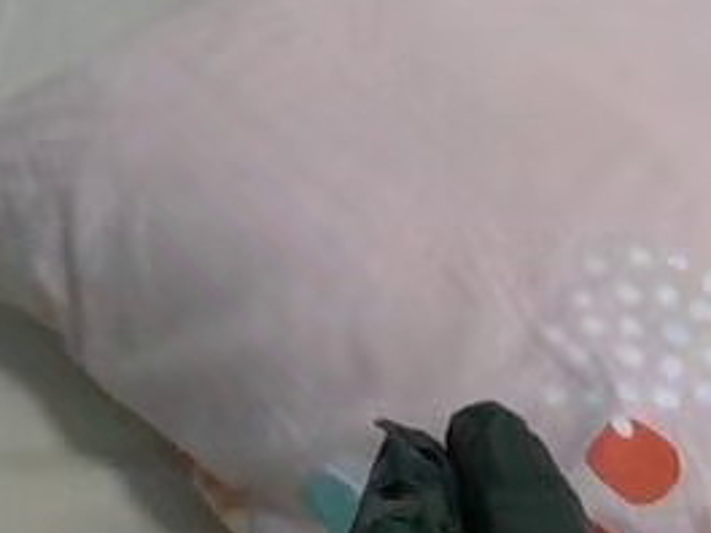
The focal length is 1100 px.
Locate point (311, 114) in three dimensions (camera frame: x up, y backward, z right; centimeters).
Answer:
(5.3, -38.9, -1.5)

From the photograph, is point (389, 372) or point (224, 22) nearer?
point (389, 372)

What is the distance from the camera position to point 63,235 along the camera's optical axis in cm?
40.6

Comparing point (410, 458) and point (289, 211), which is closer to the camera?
point (410, 458)

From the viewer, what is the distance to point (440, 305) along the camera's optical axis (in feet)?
1.105

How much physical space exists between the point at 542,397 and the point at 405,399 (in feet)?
0.136

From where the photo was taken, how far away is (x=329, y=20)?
0.420 meters

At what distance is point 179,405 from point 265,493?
0.045 m

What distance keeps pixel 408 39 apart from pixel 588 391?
0.159 metres

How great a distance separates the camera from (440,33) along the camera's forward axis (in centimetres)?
40.8

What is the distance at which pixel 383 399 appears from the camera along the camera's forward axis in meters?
0.332

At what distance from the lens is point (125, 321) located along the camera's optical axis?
15.39 inches

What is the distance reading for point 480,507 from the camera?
0.084 metres

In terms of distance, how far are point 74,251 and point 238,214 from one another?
0.072 m

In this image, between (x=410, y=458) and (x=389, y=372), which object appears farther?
(x=389, y=372)

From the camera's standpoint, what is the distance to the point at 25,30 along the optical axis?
649 mm

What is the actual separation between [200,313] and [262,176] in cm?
5.1

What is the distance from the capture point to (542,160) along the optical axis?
1.187 ft

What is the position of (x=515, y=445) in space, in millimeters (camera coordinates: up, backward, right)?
(-15, -94, 14)

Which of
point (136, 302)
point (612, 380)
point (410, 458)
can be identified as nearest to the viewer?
point (410, 458)

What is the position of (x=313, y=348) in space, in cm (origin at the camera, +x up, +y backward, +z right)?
(-2.6, -34.7, -1.3)

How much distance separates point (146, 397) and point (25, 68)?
11.92 inches

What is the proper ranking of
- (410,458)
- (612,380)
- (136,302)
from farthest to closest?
(136,302) → (612,380) → (410,458)
